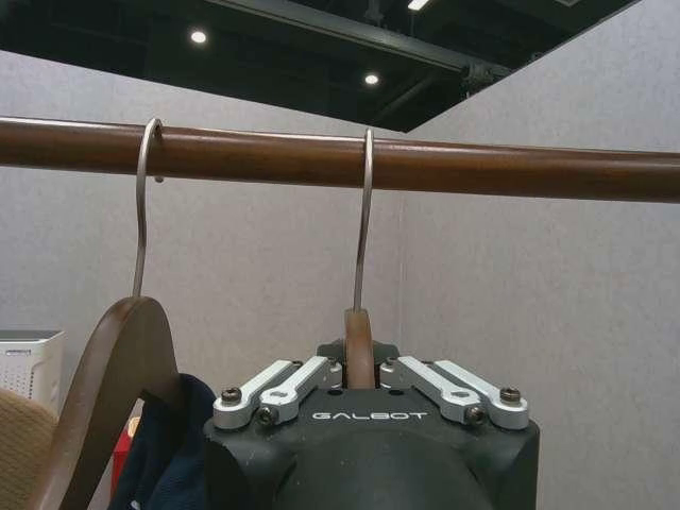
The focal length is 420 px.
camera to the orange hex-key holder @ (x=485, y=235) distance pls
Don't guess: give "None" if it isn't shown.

None

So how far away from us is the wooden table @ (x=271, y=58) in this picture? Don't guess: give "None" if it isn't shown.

None

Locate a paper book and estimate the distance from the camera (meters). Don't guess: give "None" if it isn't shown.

None

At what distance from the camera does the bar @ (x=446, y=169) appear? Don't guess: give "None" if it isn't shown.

Roughly 0.20 m.

